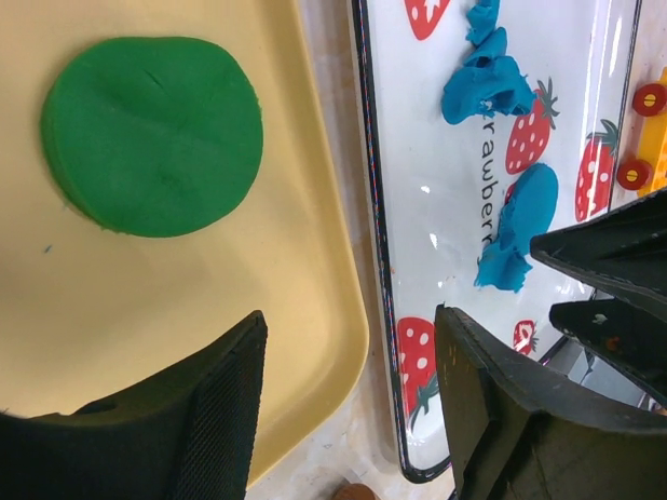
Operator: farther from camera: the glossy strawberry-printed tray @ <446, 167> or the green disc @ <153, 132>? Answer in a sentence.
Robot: The farther one is the glossy strawberry-printed tray.
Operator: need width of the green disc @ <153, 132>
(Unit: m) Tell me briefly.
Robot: Something like 0.064 meters.
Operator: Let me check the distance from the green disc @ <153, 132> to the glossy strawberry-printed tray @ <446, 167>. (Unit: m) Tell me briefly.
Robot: Somewhere around 0.150 meters.
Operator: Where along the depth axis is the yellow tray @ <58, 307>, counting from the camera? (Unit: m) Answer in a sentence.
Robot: I'd estimate 0.134 meters.
